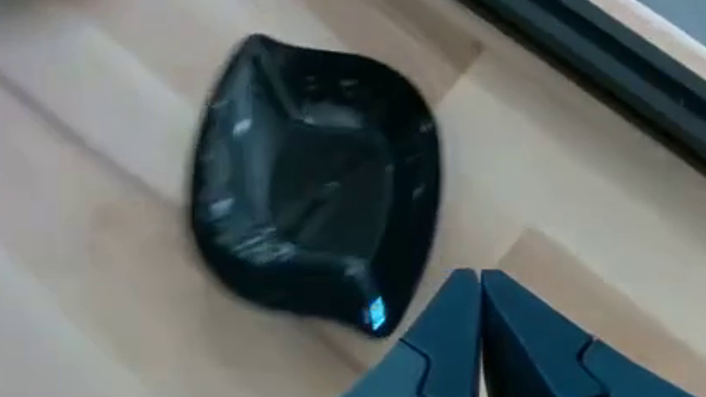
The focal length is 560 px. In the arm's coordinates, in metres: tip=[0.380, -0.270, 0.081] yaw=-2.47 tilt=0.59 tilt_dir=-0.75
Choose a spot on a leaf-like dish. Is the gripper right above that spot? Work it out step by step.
Leaf-like dish: pixel (398, 302)
Going straight down, the gripper lands at: (492, 311)
Offset right in the picture ≈ -0.029 m
Offset up in the picture ≈ 0.002 m
Picture right, in the arm's axes = (cos(yaw), sin(yaw)) = (cos(-2.47), sin(-2.47)) = (-0.783, -0.622)
Picture up, in the arm's axes = (-sin(yaw), cos(yaw)) = (0.622, -0.783)
Move = offset right * picture right + offset up * picture up = -0.029 * (-0.783, -0.622) + 0.002 * (0.622, -0.783) = (0.024, 0.016) m
New position = tip + move = (0.380, -0.270) + (0.024, 0.016) = (0.404, -0.254) m
Distance to move = sqrt(0.024^2 + 0.016^2) = 0.029 m
Lined up (within 0.02 m)? 0.029 >= 0.02, so no
